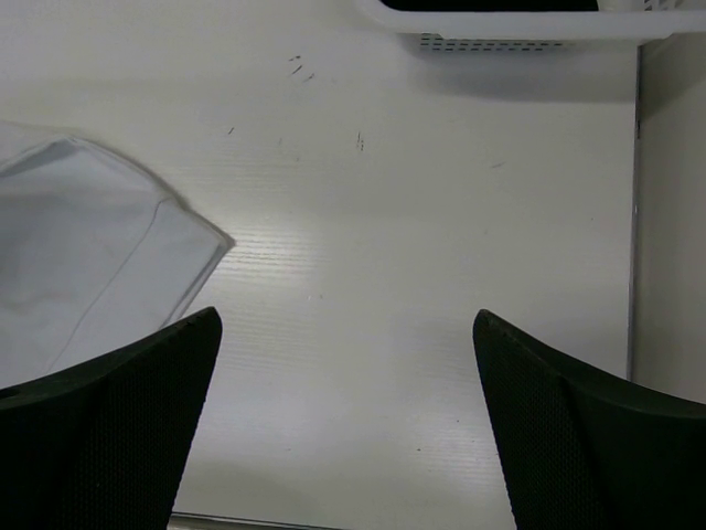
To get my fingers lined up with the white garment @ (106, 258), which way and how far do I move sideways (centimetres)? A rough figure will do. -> Left by 23 cm
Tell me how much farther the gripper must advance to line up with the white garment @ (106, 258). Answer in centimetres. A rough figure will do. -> 17 cm
